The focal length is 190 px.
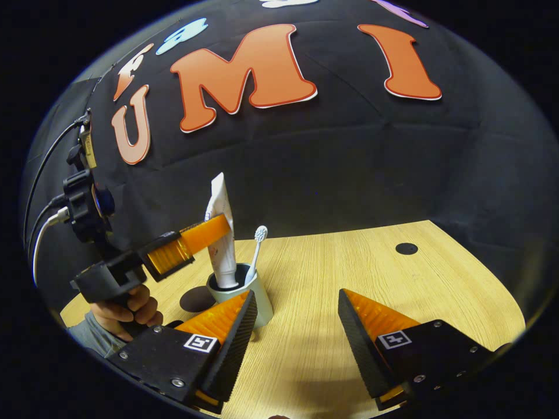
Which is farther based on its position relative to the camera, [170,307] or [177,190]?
[177,190]

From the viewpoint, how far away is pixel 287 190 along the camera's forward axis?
1.533 ft

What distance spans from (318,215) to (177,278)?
0.423 meters

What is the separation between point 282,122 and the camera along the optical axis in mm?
380

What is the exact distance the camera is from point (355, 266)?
32.9cm

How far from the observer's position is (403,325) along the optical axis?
6.8cm

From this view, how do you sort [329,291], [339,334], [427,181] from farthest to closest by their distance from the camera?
1. [427,181]
2. [329,291]
3. [339,334]

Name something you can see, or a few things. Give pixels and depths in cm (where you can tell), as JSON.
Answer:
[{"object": "cup", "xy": [261, 299], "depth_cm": 24.0}, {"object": "toothbrush", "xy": [257, 249]}, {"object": "desktop", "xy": [384, 273], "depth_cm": 28.4}, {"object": "dark round coaster", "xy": [197, 298], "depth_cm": 31.9}]

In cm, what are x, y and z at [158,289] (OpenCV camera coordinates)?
(-31.2, 22.5, 36.0)

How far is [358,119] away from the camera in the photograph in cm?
33.8

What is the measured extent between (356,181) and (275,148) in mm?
213

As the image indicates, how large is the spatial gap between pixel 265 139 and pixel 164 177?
37.1 cm

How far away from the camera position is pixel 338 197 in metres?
0.449

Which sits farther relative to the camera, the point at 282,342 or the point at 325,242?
the point at 325,242

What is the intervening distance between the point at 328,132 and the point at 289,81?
16.4cm

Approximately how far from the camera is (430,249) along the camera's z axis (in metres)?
0.305

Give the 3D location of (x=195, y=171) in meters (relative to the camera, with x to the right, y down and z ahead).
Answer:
(-0.241, -0.124, 0.489)

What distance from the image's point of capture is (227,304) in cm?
11.7
